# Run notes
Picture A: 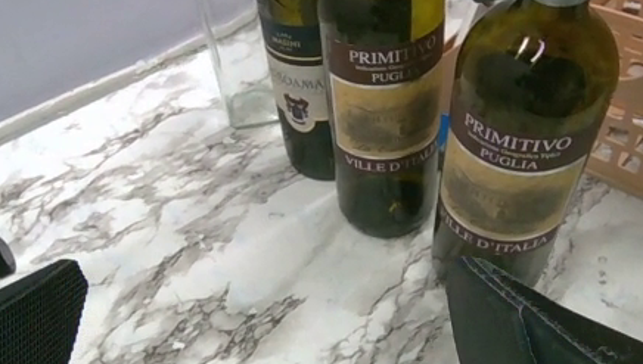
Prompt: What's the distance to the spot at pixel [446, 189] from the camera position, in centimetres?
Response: 38.0 cm.

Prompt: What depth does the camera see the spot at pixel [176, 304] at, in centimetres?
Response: 45.2 cm.

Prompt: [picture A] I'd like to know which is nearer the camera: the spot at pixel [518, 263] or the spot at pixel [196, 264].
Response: The spot at pixel [518, 263].

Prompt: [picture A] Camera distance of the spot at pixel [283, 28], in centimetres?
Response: 42.6 cm.

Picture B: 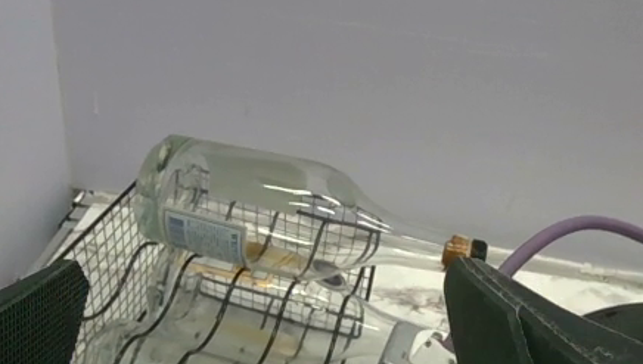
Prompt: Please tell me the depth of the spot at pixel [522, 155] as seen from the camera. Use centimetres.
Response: 69.1 cm.

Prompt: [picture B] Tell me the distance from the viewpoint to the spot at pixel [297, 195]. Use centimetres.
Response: 48.1 cm.

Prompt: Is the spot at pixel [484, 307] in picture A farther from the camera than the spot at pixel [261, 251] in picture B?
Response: No.

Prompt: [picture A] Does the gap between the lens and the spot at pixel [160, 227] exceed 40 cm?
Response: Yes.

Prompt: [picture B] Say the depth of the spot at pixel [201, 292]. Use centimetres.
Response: 58.9 cm.

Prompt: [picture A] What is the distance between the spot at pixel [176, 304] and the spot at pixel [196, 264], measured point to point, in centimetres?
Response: 3.7 cm.

